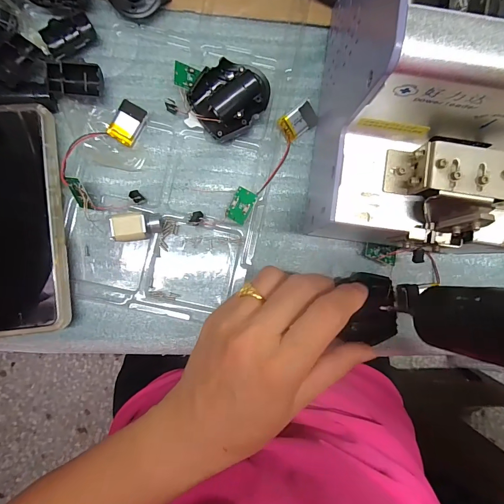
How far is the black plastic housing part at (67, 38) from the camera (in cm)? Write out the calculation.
Edges: (46, 46), (90, 21)
Actual size ≈ 3.9 cm
Apparent size = √((90 - 46)² + (46 - 21)²) = 51 px
Focal length ≈ 340 px
Depth = focal length × actual size / apparent size = 340 × 3.9 / 51 = 26.0 cm
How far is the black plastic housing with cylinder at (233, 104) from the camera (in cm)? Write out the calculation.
Edges: (259, 71), (206, 132)
Actual size ≈ 6.1 cm
Apparent size = √((259 - 206)² + (132 - 71)²) = 81 px
Depth = focal length × actual size / apparent size = 340 × 6.1 / 81 = 25.6 cm
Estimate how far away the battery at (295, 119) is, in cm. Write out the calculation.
Edges: (281, 133), (314, 110)
Actual size ≈ 3.2 cm
Apparent size = √((314 - 281)² + (133 - 110)²) = 40 px
Depth = focal length × actual size / apparent size = 340 × 3.2 / 40 = 27.2 cm
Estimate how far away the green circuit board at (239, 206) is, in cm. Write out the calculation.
Edges: (249, 190), (233, 221)
Actual size ≈ 2.7 cm
Apparent size = √((249 - 233)² + (221 - 190)²) = 35 px
Depth = focal length × actual size / apparent size = 340 × 2.7 / 35 = 26.2 cm
